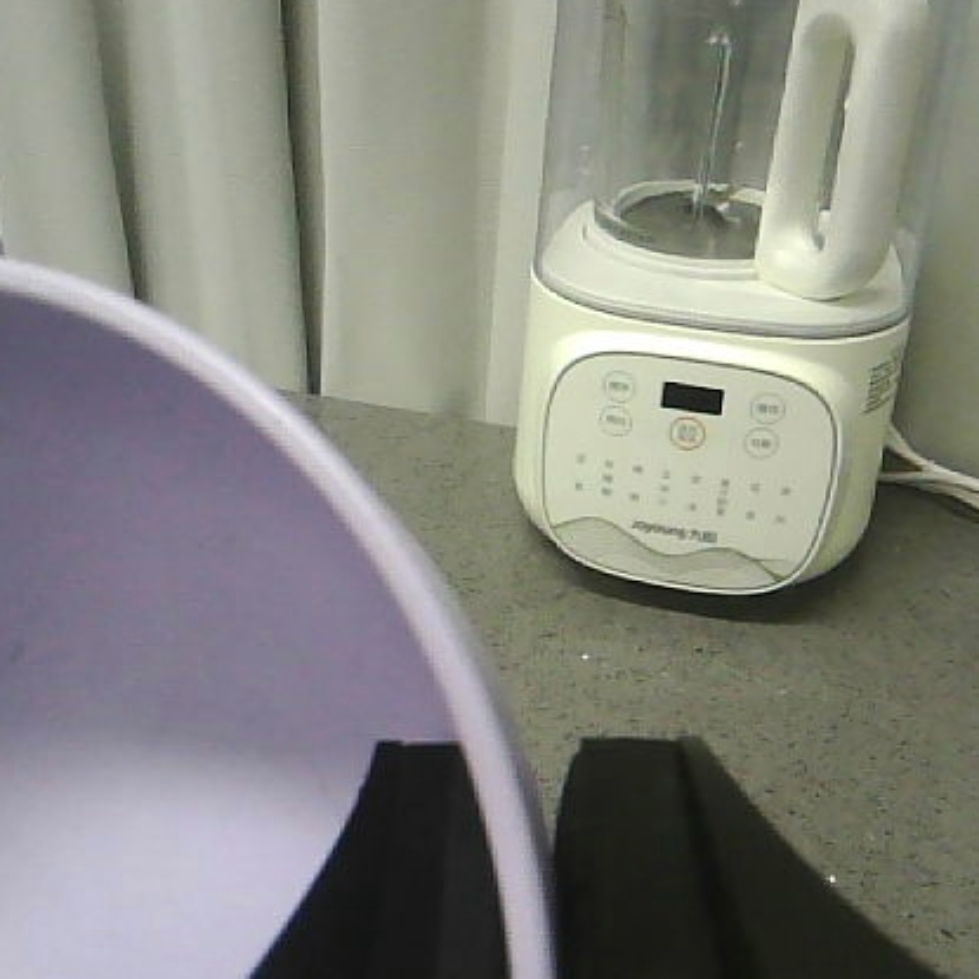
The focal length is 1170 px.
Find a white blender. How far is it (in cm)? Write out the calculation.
Pixel: (739, 163)
Edge pixels: (537, 259), (912, 296)
Span in pixels = sqrt((912 - 537)^2 + (296 - 259)^2) = 377 px
Actual span ≈ 19.1 cm
Distance from the camera = focal length * actual span / span in pixels = 1170 * 19.1 / 377 = 59.3 cm
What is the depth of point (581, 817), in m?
0.099
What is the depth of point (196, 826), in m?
0.157
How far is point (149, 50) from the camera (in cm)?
77.5
